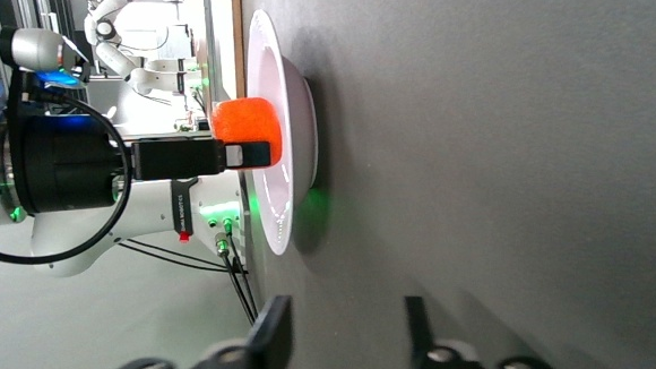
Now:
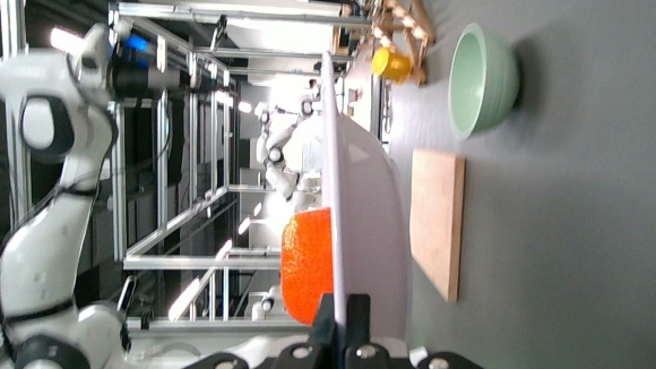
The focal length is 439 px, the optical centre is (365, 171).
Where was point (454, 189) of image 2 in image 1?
[231, 1]
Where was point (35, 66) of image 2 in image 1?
out of view
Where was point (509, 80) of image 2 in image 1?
out of view
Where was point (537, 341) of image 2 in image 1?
hidden
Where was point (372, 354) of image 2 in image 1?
on the gripper
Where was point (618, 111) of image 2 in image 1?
out of view
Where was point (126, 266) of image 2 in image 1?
out of view
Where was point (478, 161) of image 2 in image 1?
out of view
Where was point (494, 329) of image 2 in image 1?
hidden
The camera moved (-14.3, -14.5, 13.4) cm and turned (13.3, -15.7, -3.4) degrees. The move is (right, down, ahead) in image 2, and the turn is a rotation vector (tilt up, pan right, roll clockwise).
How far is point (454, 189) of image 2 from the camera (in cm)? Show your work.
Match in image 1: (231, 1)
Lens distortion: small
Without the rotation = (231, 1) rotated by (-13.3, 15.7, 3.4) degrees = (366, 112)
Disparity in x = 366 - 454 = -88 px
Pixels from centre = 366 - 365 = 1 px
Depth = (focal length * move right - pixels from centre * move ahead) / disparity = (439 * (-14.3) - 1 * 13.4) / (-88) = (-6277.7 - 13.4) / (-88) = -6291.1 / (-88) = 71.5 cm
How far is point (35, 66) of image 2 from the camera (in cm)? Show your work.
Match in image 1: out of view, so can't triangulate
Depth ~ 69.3 cm
